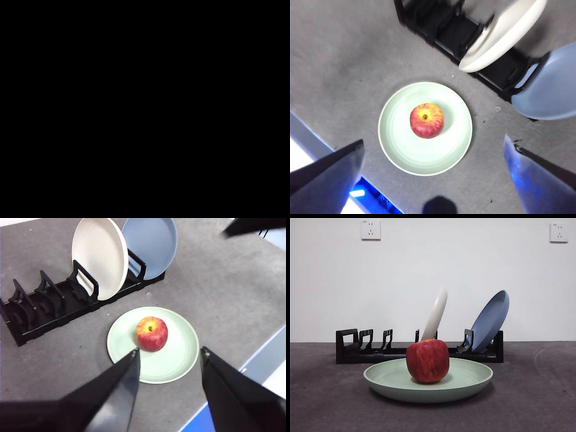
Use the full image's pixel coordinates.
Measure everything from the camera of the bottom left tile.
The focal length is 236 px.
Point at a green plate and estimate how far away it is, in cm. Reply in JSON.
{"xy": [177, 364], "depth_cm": 51.3}
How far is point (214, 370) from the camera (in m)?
0.102
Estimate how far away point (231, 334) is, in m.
0.604
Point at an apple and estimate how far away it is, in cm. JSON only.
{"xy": [152, 334], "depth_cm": 48.6}
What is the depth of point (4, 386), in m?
0.438
